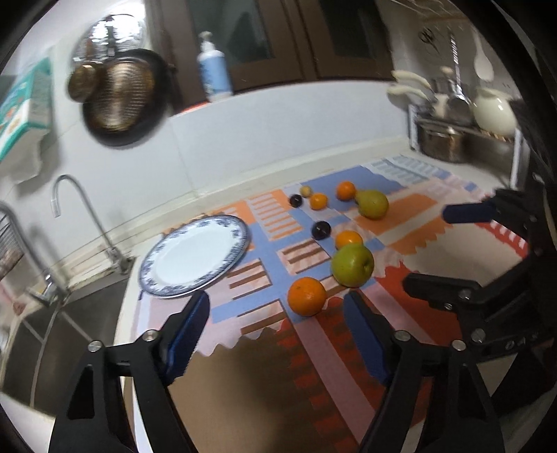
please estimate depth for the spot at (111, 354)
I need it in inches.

Approximately 2.2 in

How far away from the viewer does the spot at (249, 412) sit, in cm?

Approximately 14.2 cm

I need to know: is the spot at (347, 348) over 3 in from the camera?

Yep

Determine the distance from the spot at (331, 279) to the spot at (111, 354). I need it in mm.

Approximately 237 mm

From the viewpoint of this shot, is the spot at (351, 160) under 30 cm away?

Nope

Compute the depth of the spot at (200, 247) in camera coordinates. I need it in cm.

Approximately 37.5 cm

